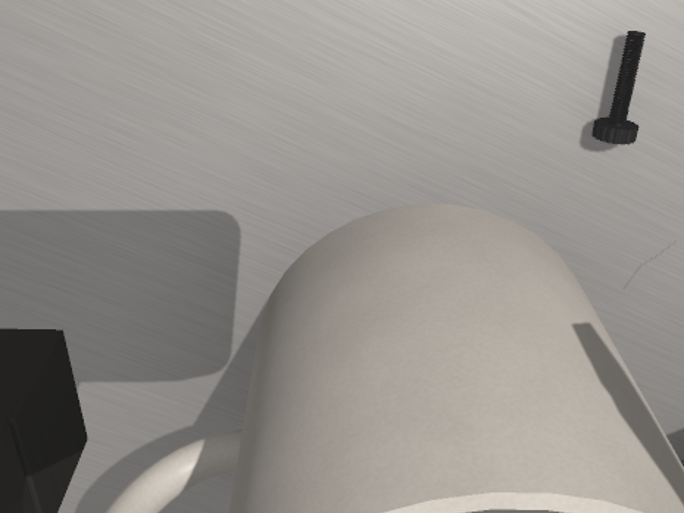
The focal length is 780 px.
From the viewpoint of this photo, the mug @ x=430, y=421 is 11.7 cm away.
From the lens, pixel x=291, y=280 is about 18.7 cm away.
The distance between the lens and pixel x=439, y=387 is 12.4 cm.
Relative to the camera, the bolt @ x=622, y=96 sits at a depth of 17.0 cm.
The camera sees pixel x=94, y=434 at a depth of 21.9 cm.
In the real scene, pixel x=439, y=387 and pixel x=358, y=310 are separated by 3.2 cm, point to point.
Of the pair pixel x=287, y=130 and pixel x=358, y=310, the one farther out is pixel x=287, y=130.
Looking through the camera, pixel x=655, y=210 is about 18.9 cm away.
